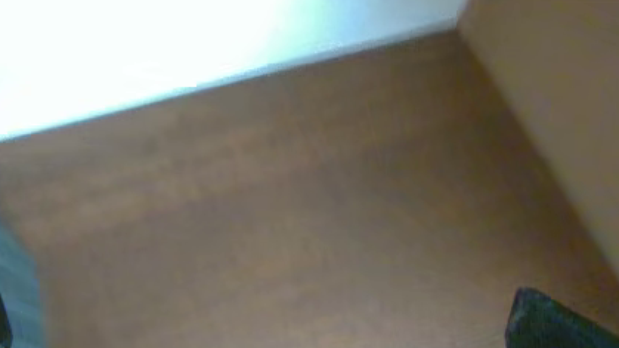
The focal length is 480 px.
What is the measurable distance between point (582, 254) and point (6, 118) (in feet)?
2.26

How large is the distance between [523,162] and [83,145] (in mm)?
546

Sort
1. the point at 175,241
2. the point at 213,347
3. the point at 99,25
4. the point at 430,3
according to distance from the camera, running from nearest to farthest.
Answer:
the point at 99,25
the point at 213,347
the point at 175,241
the point at 430,3

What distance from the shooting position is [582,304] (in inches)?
22.28

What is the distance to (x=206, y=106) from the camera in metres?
0.60

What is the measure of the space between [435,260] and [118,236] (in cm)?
35.5

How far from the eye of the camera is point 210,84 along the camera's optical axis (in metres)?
0.61

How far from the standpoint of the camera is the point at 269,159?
1.915 ft

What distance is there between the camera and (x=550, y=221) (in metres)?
0.60

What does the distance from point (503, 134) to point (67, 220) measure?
0.55m

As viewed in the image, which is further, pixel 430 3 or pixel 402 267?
pixel 430 3

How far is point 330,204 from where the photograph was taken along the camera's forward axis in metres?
0.57

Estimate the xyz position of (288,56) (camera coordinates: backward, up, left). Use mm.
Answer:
(-633, 157, 29)

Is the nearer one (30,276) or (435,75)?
(30,276)

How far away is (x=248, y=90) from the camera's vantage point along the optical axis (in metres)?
0.62

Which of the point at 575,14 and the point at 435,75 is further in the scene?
the point at 435,75

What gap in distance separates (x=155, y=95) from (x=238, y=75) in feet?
0.36

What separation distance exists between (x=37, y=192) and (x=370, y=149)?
1.311 ft

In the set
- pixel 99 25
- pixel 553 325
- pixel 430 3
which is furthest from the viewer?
pixel 430 3

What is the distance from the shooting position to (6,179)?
20.82 inches

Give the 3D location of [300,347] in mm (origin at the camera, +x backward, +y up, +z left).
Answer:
(-506, -177, 11)

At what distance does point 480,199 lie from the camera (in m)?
0.60

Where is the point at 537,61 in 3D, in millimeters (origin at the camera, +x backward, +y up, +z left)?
(-602, 139, -275)
